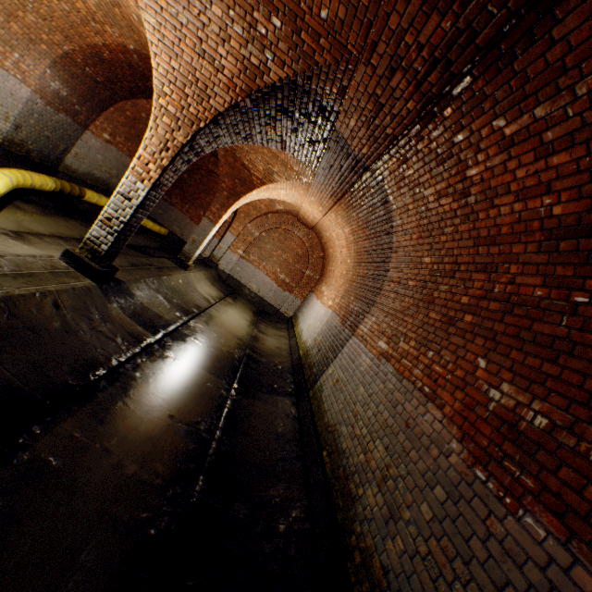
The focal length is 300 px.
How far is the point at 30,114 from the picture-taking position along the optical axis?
7.66m

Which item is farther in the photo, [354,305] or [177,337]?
[354,305]

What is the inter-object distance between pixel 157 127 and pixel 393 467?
225 inches

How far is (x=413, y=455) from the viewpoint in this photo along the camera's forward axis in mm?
2883

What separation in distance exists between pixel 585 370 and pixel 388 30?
3040mm

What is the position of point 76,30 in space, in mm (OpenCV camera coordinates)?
(-5059, -6103, 6816)

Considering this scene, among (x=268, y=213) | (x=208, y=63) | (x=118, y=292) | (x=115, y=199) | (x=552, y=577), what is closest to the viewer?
(x=552, y=577)

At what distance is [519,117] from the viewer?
237cm

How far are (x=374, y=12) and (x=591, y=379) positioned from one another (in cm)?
334

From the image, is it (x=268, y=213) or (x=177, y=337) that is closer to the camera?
(x=177, y=337)

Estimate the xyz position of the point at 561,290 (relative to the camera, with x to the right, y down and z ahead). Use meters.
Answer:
(2.03, -0.04, 2.26)

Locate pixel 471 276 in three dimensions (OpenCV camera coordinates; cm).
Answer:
(198, -22, 334)

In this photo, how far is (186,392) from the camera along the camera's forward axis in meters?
4.80

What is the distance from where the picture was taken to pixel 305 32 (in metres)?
3.28

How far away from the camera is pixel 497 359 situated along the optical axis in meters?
2.65

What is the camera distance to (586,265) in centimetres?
209

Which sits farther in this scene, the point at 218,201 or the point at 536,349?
the point at 218,201

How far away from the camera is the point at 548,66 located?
2.00 meters

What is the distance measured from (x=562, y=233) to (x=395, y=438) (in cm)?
246

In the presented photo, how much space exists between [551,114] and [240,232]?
13220mm

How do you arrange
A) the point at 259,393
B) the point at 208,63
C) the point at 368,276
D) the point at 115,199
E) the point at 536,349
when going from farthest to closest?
the point at 368,276, the point at 259,393, the point at 115,199, the point at 208,63, the point at 536,349

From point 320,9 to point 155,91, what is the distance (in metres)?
2.88

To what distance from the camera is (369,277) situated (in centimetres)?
698
